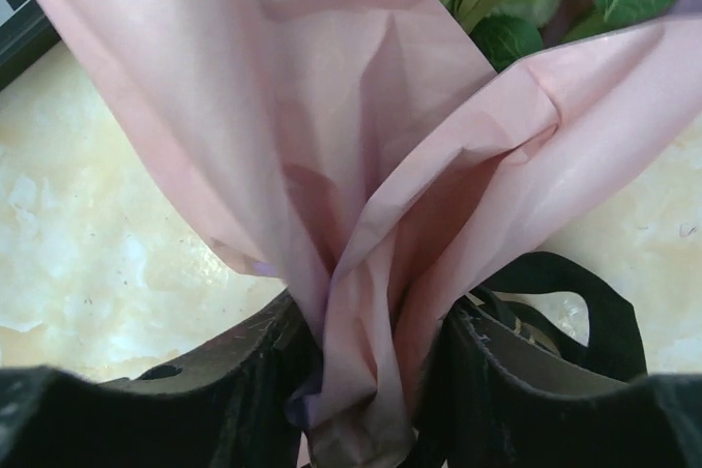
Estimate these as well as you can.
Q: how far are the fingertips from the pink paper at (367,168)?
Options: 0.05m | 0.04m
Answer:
0.05m
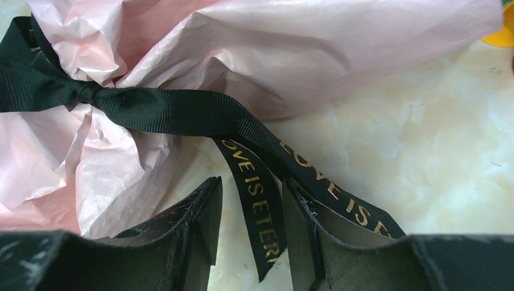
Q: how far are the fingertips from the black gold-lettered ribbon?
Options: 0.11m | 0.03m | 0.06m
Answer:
0.06m
